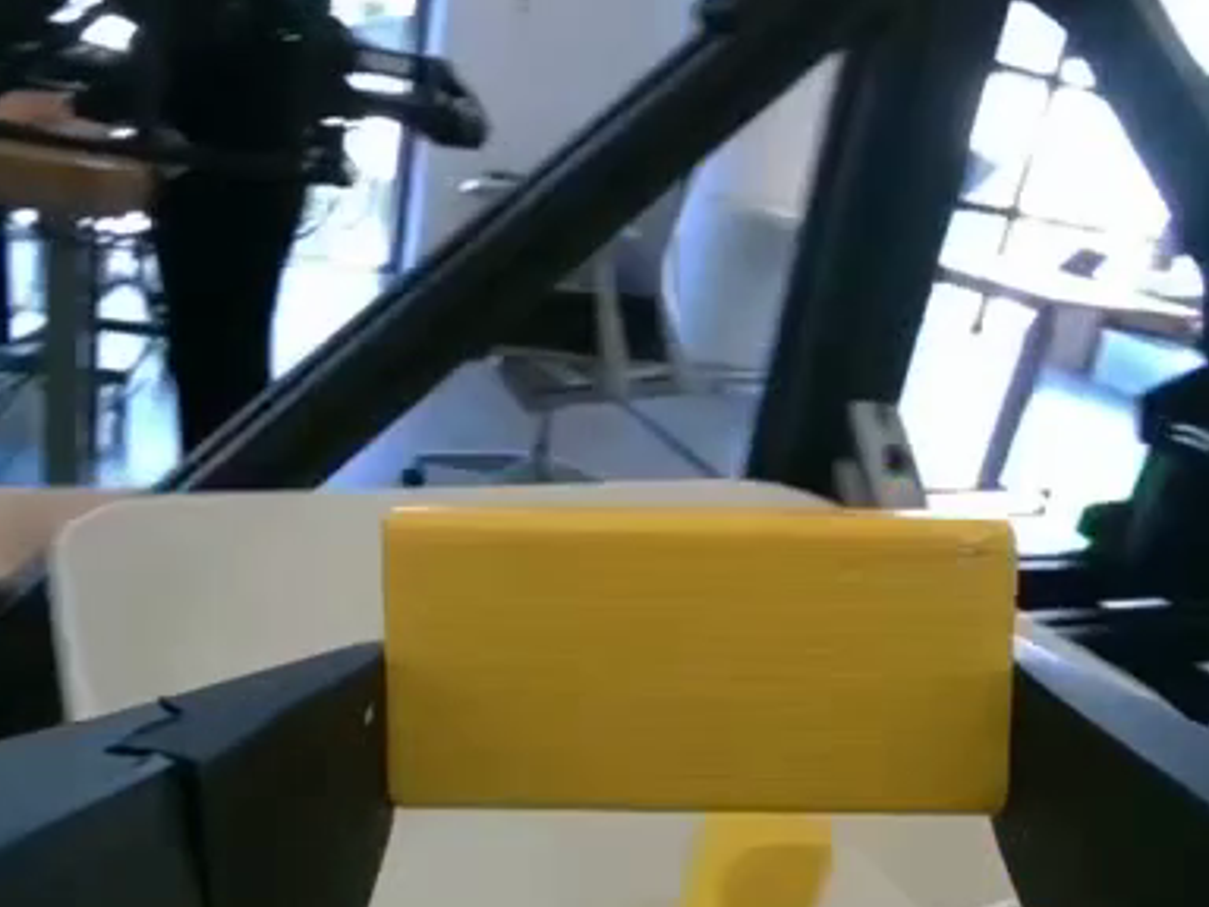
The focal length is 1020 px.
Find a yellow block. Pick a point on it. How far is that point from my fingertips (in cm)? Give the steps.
Where the fingertips would meet: pixel (684, 696), depth ≈ 11.0 cm
Yellow block: pixel (659, 659), depth ≈ 9.5 cm
Forward = object depth − fingertip depth = 9.5 − 11.0 = -1.5 cm
Right of the fingertips ≈ -0.4 cm
Down from the fingertips ≈ -0.6 cm
Distance = √(forward² + right² + down²) = √((-1.5)² + (-0.4)² + (-0.6)²) = 1.7 cm
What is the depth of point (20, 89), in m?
1.358
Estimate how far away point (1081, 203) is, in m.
3.562
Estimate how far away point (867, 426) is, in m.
0.288
